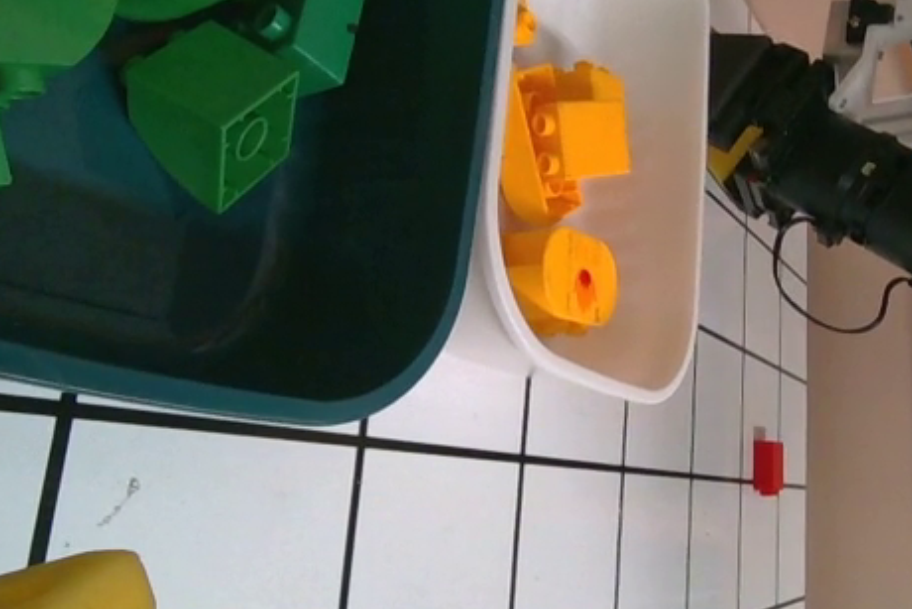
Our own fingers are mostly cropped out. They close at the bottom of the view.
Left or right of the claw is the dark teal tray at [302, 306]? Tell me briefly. Easy: left.
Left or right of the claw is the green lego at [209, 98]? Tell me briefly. Easy: left.
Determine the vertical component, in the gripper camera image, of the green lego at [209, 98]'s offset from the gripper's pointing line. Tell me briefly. That's 1.3 in up, gripper frame.
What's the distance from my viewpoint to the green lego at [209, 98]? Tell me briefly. That's 7.6 in.
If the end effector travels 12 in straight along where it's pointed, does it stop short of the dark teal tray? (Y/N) N
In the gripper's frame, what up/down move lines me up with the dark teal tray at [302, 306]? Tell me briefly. You'd move 1.1 in down.
